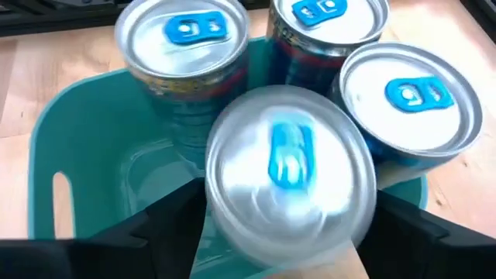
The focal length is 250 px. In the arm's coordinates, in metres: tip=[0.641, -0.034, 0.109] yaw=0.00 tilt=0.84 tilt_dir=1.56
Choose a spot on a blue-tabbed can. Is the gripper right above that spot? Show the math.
Blue-tabbed can: pixel (288, 168)
Going straight down, the gripper lands at: (273, 183)
Error right in the picture ≈ 0.000 m
Error up in the picture ≈ -0.007 m (measured parallel to the ground, though from here the point appears above the landing spot)
Picture right, in the arm's axes = (cos(yaw), sin(yaw)) = (cos(0.00), sin(0.00)) = (1.000, 0.000)
Picture up, in the arm's axes = (-sin(yaw), cos(yaw)) = (0.000, 1.000)
Move = error right × picture right + error up × picture up = 0.000 × (1.000, 0.000) + (-0.007) × (0.000, 1.000) = (0.000, -0.007) m
Target = tip + move = (0.641, -0.034) + (0.000, -0.007) = (0.641, -0.041) m
Distance to move = √(0.000² + (-0.007)²) = 0.007 m
Lined up (within 0.02 m)? 0.007 < 0.02, so yes
